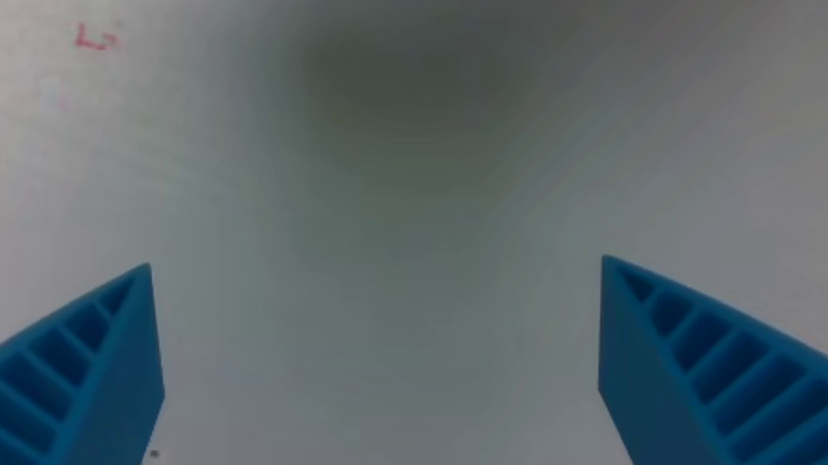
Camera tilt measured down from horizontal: 67°
